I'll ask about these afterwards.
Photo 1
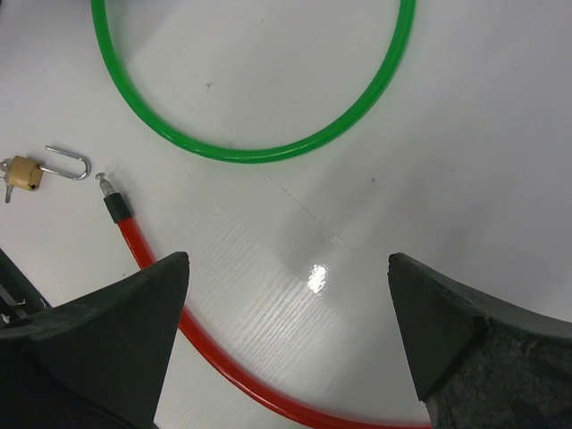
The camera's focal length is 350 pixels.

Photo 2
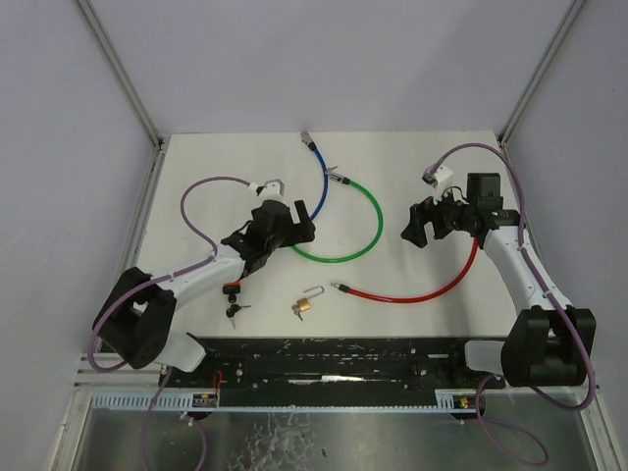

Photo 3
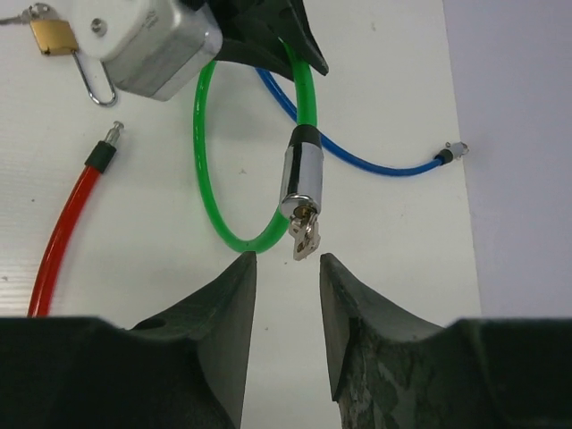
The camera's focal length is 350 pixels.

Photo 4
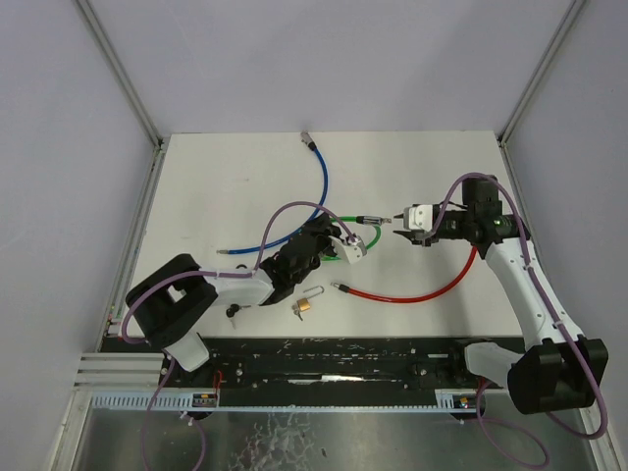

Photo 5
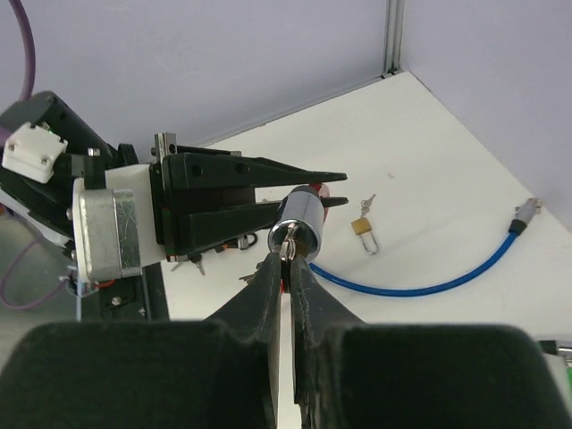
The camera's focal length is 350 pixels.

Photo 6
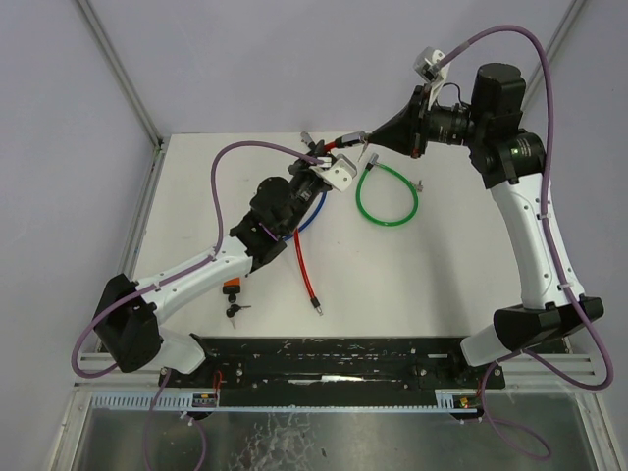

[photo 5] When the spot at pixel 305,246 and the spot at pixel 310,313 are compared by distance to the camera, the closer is the spot at pixel 310,313.
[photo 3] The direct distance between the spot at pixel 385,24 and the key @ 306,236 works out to 0.55 m.
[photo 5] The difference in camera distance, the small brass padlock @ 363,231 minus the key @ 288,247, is 0.49 m.
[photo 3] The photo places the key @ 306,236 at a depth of 0.17 m.
